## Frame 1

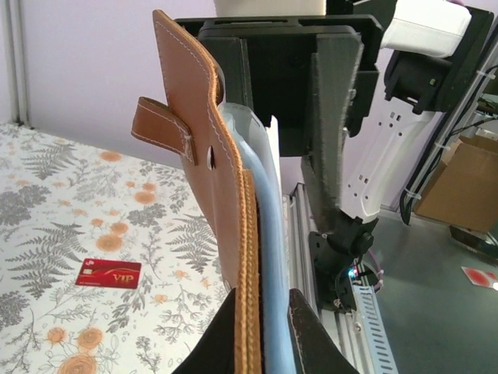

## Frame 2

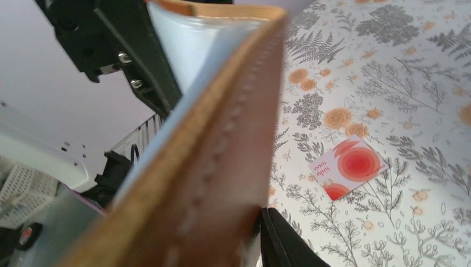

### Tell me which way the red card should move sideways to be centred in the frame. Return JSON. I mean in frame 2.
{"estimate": "left"}

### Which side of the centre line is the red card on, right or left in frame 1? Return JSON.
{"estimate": "left"}

